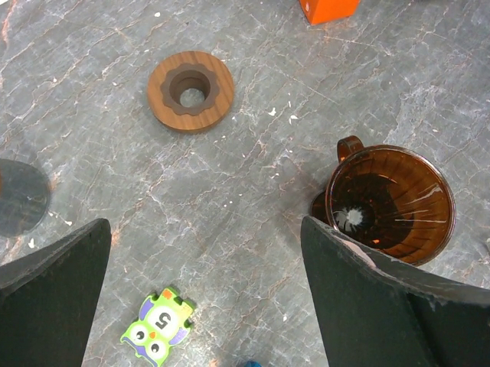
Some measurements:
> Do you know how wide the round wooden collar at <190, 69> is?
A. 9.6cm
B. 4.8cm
A
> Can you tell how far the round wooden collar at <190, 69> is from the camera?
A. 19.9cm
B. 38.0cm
B
